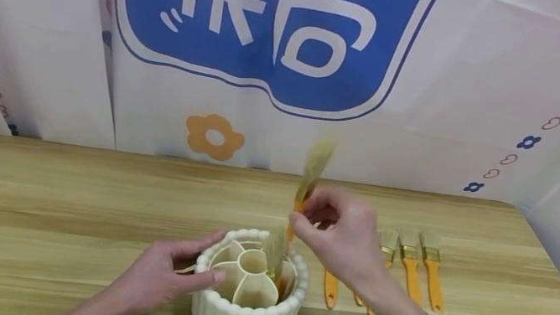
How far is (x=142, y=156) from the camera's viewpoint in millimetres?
717

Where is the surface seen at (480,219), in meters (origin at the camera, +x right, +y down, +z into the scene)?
(0.364, 0.125, 0.731)

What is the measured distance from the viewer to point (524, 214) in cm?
77.2

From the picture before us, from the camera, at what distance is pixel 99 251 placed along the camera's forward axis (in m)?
0.53

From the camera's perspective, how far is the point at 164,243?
40.5 cm

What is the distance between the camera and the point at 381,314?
341 millimetres

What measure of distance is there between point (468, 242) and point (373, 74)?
355 millimetres

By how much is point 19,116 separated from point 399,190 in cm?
69.7

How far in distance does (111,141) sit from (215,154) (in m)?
0.18

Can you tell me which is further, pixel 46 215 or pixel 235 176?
pixel 235 176

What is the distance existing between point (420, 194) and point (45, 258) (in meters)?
0.62

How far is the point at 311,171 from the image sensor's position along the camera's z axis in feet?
1.16

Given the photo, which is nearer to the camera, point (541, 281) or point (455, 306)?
point (455, 306)

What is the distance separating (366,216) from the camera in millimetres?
371

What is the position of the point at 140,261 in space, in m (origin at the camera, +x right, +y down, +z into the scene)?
(-0.137, 0.114, 0.384)

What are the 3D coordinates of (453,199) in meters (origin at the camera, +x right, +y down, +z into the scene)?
(0.327, 0.089, 0.763)

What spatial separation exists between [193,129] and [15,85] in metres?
0.30

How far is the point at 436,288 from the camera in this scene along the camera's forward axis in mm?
582

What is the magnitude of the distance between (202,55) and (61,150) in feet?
1.03

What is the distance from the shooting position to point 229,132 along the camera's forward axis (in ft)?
2.25
